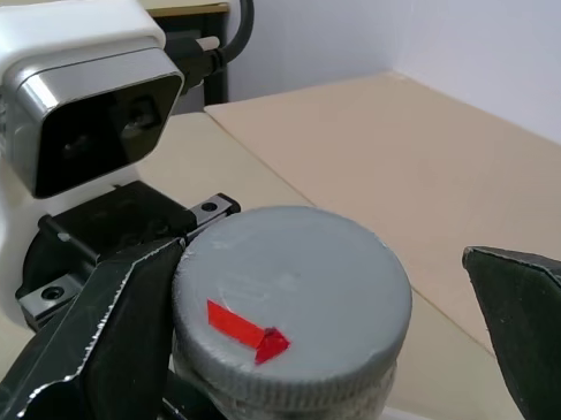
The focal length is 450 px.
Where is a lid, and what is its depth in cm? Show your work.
Position in the image: (295, 296)
Endpoints: (174, 308), (409, 308)
Size in pixels = 409 - 174 = 235 px
Physical size: about 4.6 cm
Depth = focal length * physical size / size in pixels = 450 * 4.6 / 235 = 8.8 cm
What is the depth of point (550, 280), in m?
0.073
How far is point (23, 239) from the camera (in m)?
0.141
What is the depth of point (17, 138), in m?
0.110
